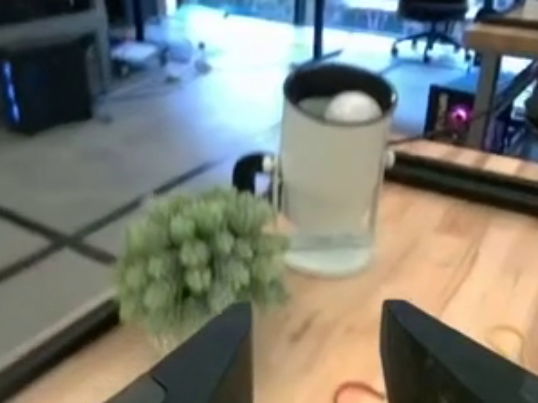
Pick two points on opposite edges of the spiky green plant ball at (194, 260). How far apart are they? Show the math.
True size ≈ 12.7 cm
Edge pixels: (118, 294), (270, 228)
Size in the image = √((270 - 118)² + (294 - 228)²) = 166 px
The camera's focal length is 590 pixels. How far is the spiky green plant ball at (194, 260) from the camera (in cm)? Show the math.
Depth = focal length · true size / size in the image = 590 · 12.7 / 166 = 45.1 cm
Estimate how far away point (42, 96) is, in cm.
331.7
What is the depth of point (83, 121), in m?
3.54
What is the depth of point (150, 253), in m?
0.43
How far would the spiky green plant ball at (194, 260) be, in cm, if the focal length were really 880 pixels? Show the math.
Depth = focal length · true size / size in the image = 880 · 12.7 / 166 = 67.3 cm
